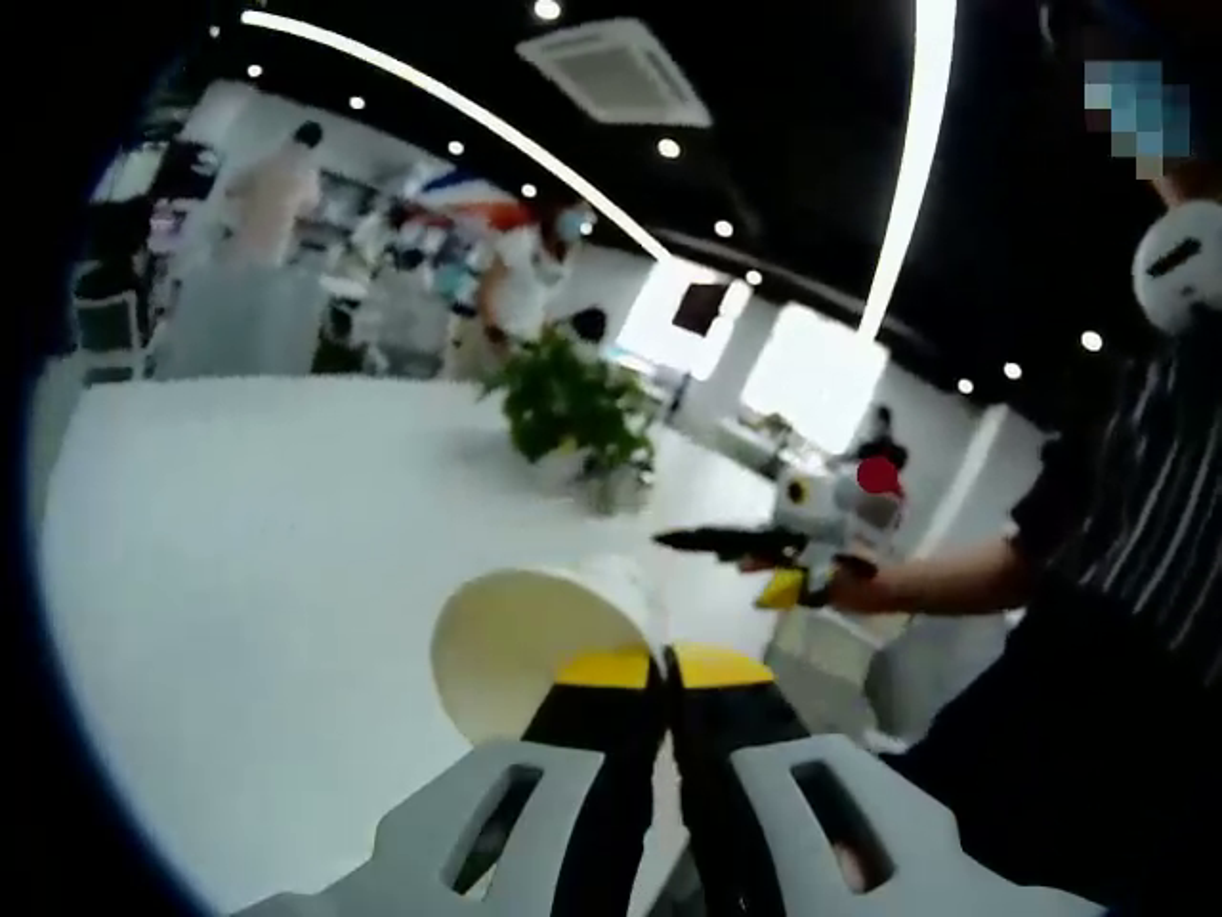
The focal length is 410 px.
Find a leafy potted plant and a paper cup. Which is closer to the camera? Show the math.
Leafy potted plant: pixel (569, 402), depth ~ 75.0 cm
Paper cup: pixel (516, 625), depth ~ 9.6 cm
Compare the depths: 9.6 < 75.0
Answer: paper cup
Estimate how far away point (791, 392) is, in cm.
478.9
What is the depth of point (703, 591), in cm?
74.9
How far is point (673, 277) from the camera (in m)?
5.056
